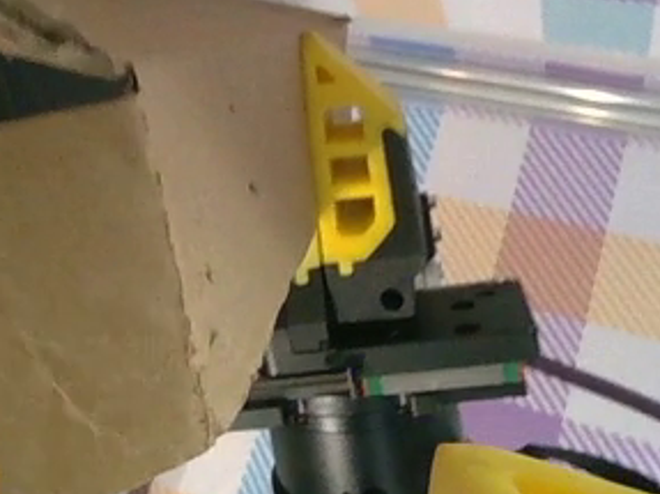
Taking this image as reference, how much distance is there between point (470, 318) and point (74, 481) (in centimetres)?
16.0

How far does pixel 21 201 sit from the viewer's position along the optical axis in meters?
0.095

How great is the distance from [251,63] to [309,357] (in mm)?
90

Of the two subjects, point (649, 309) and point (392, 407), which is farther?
point (649, 309)

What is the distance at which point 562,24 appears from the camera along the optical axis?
801 mm

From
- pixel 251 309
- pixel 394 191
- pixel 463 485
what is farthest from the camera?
pixel 394 191

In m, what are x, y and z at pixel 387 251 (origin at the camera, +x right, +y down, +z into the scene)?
(0.014, 0.001, 0.236)

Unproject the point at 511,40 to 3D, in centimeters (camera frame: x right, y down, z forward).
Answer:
(16.8, -19.3, 85.5)

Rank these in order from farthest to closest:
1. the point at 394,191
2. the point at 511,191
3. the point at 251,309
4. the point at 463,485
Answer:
the point at 511,191 > the point at 394,191 > the point at 251,309 > the point at 463,485

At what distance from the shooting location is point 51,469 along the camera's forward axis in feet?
0.315

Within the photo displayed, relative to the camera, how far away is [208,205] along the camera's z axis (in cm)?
12.3

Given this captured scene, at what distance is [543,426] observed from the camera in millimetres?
848

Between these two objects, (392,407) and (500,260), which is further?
(500,260)

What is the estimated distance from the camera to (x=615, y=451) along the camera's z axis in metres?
0.830

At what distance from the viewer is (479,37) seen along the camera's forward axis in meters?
0.867

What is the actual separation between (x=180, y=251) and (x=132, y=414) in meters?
0.020

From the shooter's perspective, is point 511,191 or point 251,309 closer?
point 251,309

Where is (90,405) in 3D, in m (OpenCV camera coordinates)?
(-0.026, 0.017, 0.099)

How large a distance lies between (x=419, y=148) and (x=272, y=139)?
771 millimetres

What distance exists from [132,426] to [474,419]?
786 mm

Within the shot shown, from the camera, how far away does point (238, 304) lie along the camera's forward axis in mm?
131

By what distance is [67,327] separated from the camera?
9.7 centimetres

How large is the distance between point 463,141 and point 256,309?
32.17 inches
